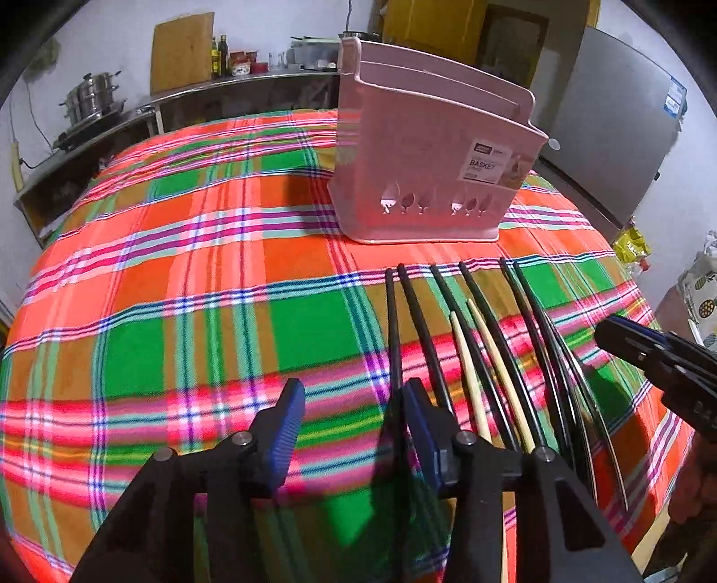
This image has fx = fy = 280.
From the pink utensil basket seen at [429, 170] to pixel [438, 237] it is 6.1 centimetres.
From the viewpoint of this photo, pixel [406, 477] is 10.8 centimetres away.
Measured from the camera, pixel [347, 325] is 15.0 centimetres away.
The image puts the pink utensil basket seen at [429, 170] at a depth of 15.5 centimetres.
